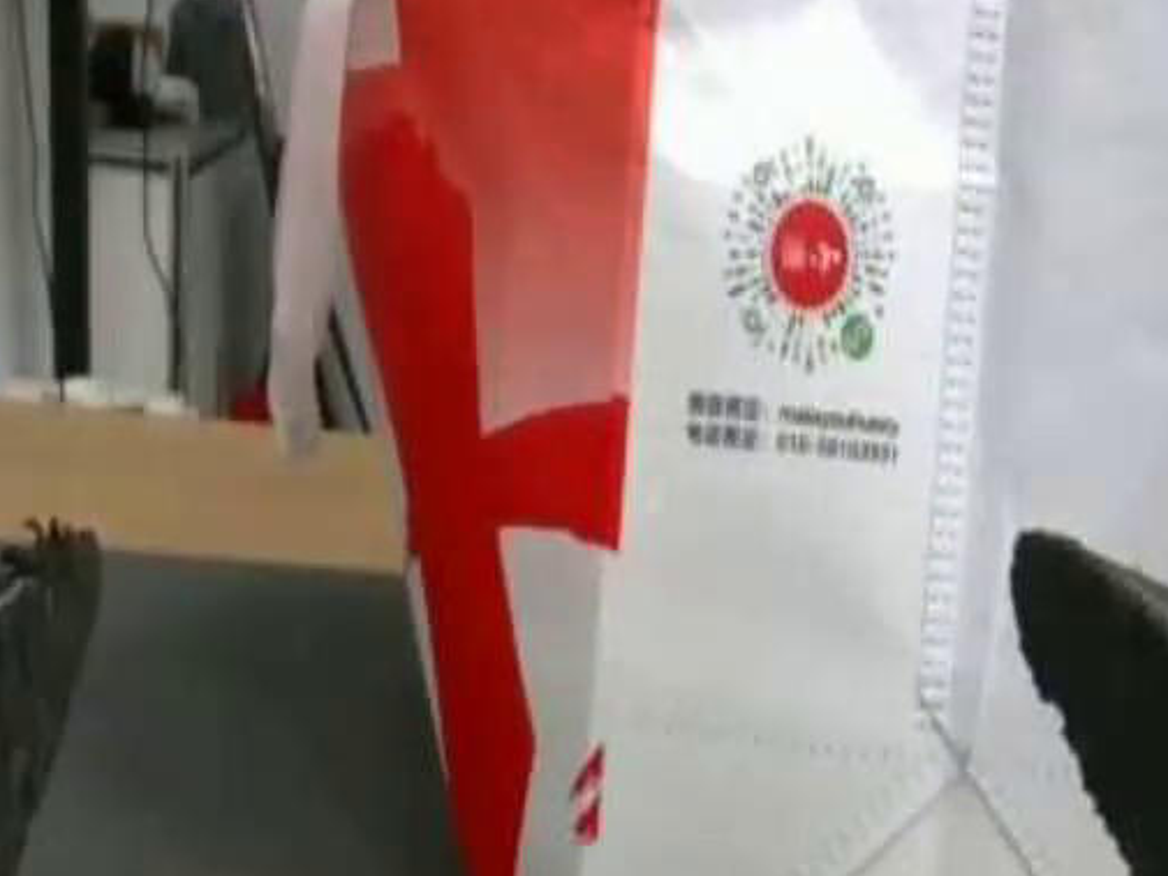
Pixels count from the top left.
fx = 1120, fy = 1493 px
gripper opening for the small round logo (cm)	4.4
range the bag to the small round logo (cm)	3.7
